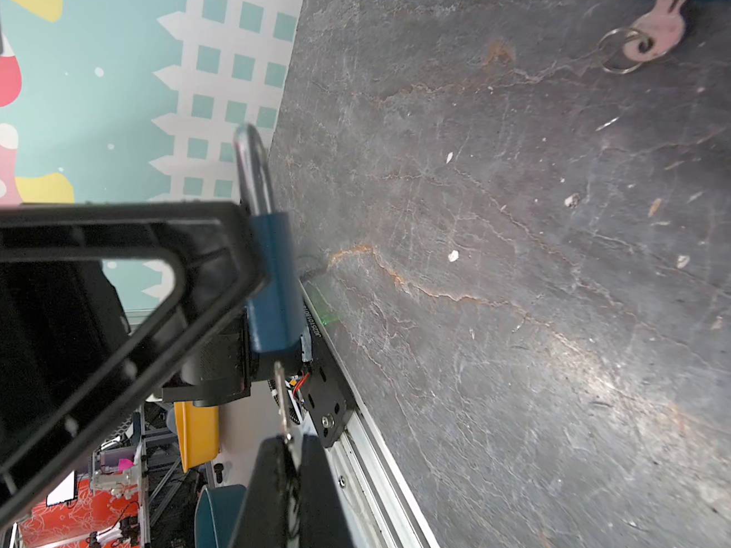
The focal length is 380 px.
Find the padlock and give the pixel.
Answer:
(273,289)

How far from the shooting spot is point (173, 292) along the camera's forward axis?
66mm

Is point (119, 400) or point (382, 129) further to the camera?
point (382, 129)

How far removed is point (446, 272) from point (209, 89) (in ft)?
1.429

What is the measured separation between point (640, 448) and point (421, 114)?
209 millimetres

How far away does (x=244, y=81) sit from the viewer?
1.677 ft

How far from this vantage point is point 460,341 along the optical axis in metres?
0.253

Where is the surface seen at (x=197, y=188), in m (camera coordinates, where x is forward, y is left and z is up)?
(0.568, 0.274, 0.131)

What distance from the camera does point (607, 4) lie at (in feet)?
0.599

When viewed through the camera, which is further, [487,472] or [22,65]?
[22,65]

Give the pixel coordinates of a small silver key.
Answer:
[279,394]

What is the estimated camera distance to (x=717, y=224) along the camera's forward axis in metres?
0.161

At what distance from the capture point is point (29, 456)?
0.060m

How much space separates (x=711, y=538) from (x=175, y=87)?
58.9 cm

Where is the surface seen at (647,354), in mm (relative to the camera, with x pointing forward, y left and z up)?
(179, -111, -30)

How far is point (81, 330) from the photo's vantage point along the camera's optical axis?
0.098 metres

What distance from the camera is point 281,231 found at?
0.090 meters

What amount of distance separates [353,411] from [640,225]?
0.250 meters

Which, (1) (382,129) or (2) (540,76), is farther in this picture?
(1) (382,129)
